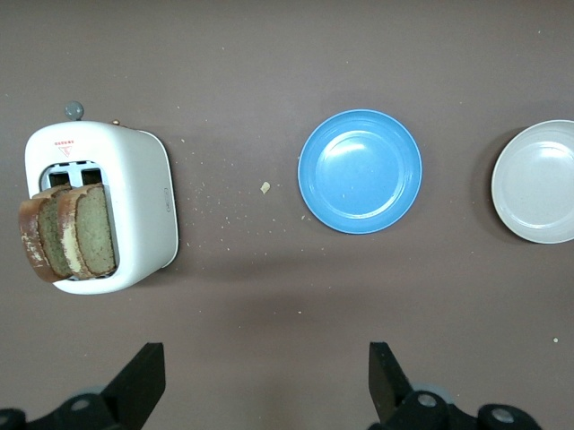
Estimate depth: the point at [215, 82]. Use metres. It's roughly 0.569 metres from the lens.
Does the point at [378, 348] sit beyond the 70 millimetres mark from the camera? Yes
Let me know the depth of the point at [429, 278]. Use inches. Around 23.7 inches.
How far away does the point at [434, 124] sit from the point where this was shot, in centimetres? Roughly 57.0 centimetres.
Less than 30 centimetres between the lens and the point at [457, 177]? No
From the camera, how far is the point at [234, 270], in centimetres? 60.8 centimetres, roughly.
